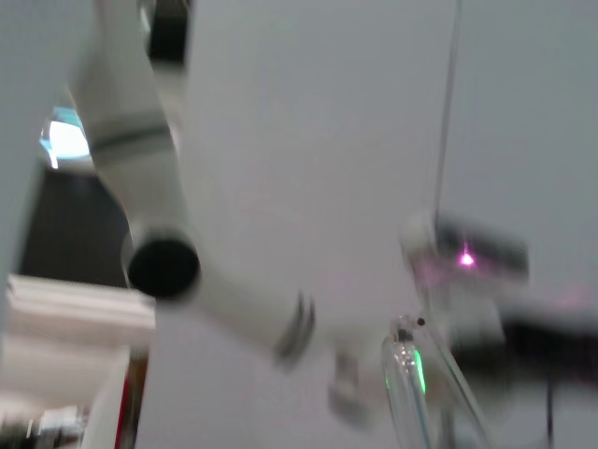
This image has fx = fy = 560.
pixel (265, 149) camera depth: 0.869 m
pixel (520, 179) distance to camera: 0.829 m
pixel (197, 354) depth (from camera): 0.866 m
